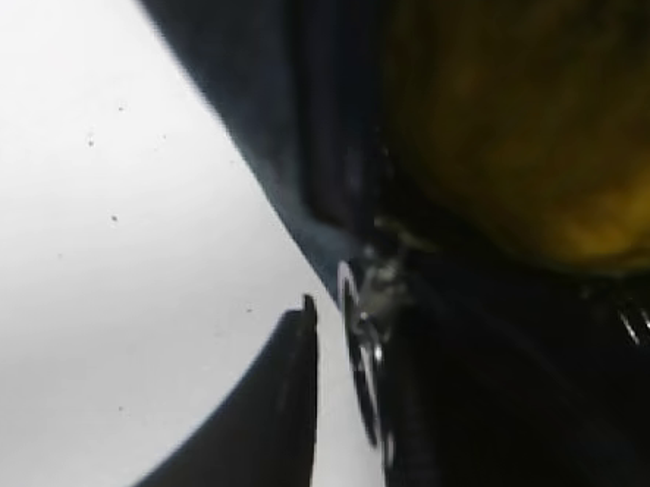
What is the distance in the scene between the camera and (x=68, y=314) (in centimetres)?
18.7

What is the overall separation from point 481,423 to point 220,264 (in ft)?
0.385

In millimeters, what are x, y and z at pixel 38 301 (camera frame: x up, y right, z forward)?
(-14, -72, 188)

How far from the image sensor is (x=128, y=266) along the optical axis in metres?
0.191

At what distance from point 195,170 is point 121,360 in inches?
2.13

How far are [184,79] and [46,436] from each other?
0.103 m

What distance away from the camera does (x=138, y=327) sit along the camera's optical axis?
7.27 inches

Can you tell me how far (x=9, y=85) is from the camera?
21.4cm

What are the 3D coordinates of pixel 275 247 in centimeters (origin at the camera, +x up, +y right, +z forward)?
(-0.1, -1.3, 19.1)

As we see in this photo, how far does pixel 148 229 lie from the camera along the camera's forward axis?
0.195 m

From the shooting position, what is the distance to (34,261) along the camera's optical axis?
19.3 cm

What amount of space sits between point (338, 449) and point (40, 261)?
0.298 feet

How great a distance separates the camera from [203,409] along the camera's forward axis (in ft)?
0.579

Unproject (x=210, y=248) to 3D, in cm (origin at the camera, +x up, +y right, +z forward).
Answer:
(-0.1, -3.0, 19.2)

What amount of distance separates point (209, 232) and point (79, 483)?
66mm

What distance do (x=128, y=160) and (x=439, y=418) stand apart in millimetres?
143

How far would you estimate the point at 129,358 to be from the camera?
0.182 meters

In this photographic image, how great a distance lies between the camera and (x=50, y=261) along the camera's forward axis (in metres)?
0.192
